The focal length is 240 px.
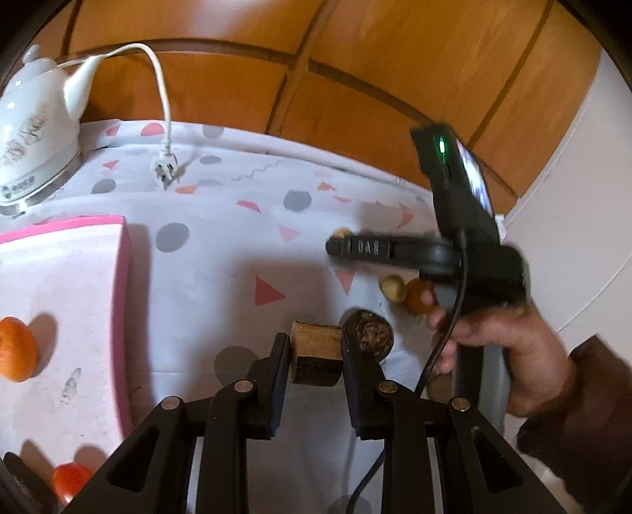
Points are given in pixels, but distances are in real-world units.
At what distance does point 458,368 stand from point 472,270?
0.070 meters

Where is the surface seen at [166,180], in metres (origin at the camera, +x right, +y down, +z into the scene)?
(-0.164, -0.105, 0.219)

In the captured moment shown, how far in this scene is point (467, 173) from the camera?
10.8 centimetres

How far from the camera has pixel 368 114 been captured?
32.6 centimetres

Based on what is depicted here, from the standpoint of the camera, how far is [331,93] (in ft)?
0.949

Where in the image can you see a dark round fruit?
[369, 334]

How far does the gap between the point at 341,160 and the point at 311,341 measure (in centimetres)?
34.7

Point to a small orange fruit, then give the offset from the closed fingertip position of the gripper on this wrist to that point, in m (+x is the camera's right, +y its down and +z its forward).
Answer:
[415, 296], offset (0.105, -0.013, 0.104)

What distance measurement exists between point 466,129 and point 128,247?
571 mm

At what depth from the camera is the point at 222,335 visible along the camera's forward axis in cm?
14.6

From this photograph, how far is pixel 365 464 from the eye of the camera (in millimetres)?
122

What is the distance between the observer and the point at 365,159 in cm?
39.4

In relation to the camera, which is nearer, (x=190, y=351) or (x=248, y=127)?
(x=190, y=351)

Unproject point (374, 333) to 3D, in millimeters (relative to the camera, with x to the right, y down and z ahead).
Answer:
(44, 43, 172)

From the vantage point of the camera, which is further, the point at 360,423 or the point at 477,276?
the point at 477,276

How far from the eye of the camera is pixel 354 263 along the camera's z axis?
254 millimetres

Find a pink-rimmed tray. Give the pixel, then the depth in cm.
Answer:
[119,299], 11.2 cm

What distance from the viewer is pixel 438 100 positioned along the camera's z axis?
30.6 centimetres

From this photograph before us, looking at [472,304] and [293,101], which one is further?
[293,101]

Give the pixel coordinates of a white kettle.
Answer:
[32, 150]

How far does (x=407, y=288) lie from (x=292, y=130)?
0.286 m
